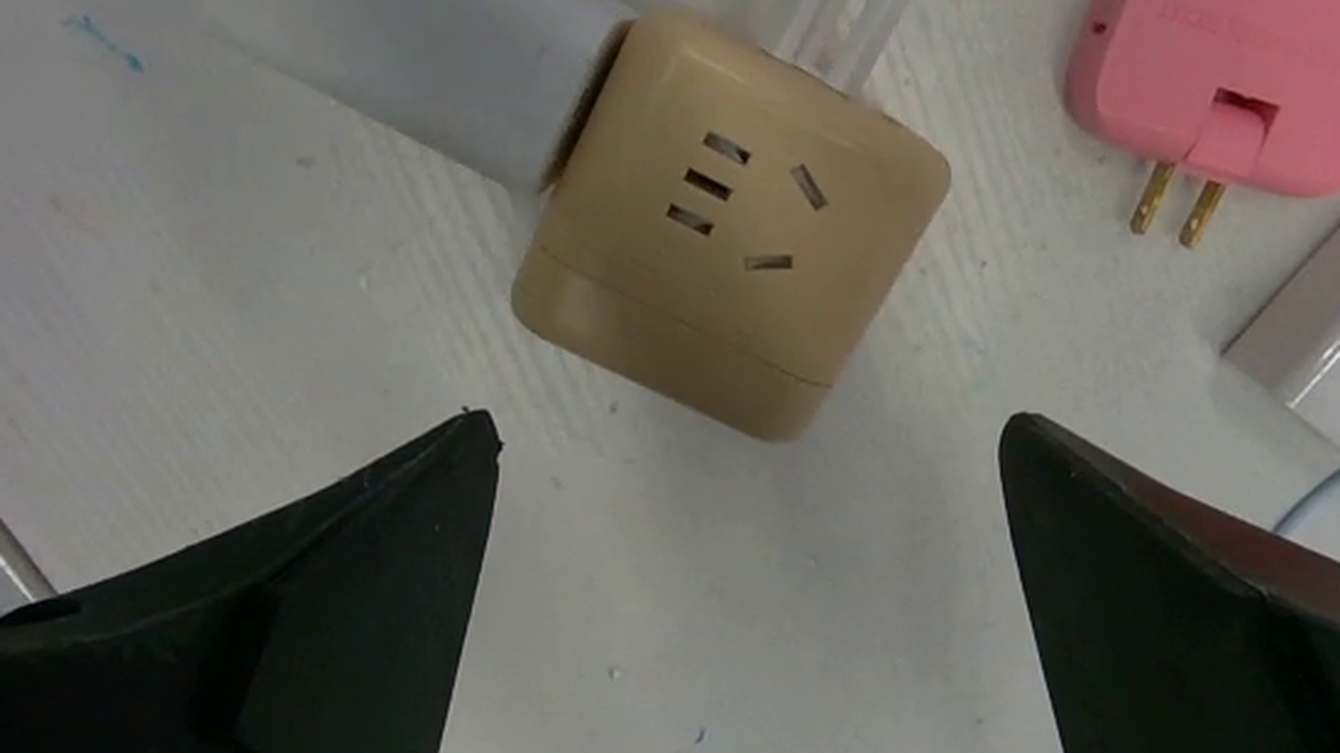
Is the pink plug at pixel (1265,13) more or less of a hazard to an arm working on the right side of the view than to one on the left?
more
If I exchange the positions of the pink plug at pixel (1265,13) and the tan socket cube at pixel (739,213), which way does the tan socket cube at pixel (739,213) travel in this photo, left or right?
right
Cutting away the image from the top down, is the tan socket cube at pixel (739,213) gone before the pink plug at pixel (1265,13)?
no
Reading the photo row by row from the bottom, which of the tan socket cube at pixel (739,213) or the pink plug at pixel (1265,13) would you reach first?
the tan socket cube
